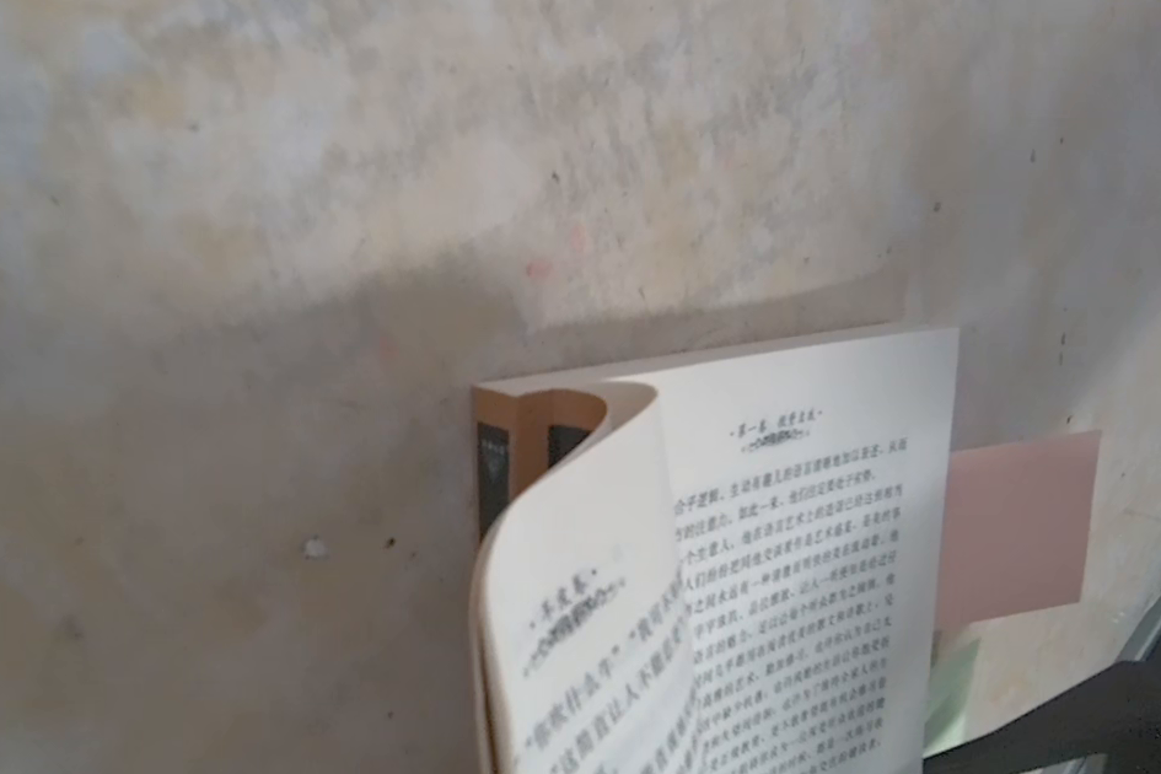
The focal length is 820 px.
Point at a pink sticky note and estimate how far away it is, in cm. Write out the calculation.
Position in the image: (1020, 521)
Edges: (1011, 615), (1026, 441)
Size in pixels = sqrt((1026 - 1011)^2 + (615 - 441)^2) = 175 px
Real size: about 4.9 cm
Depth = focal length * real size / size in pixels = 820 * 4.9 / 175 = 23.0 cm
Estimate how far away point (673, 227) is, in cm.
16.7
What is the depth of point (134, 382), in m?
0.111
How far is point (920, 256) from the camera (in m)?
0.227
